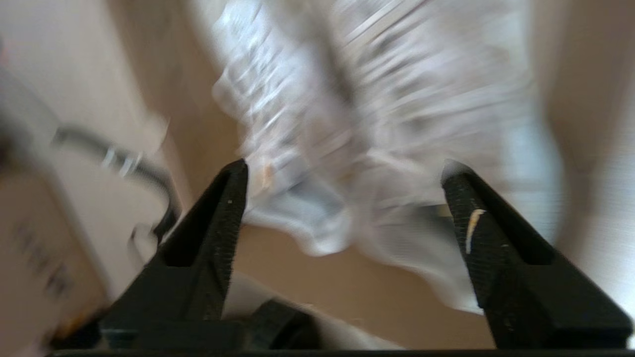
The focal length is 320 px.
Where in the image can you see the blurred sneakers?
[376, 148]

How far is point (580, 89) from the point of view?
223mm

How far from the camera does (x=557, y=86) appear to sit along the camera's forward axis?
0.748ft

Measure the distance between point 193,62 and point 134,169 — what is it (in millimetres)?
313

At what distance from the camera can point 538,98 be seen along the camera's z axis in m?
0.236

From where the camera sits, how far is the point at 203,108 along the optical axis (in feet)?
1.204

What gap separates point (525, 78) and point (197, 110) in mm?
320

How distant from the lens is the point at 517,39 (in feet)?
0.733

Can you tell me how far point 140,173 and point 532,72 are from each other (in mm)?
588

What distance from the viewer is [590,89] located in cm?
22.0

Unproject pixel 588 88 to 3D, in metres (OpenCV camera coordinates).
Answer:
(0.188, -0.064, 0.221)

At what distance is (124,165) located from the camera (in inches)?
22.90

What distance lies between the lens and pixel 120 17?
1.009ft

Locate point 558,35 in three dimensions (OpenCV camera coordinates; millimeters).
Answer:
(162, -97, 214)

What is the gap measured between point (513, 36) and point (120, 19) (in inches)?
13.58
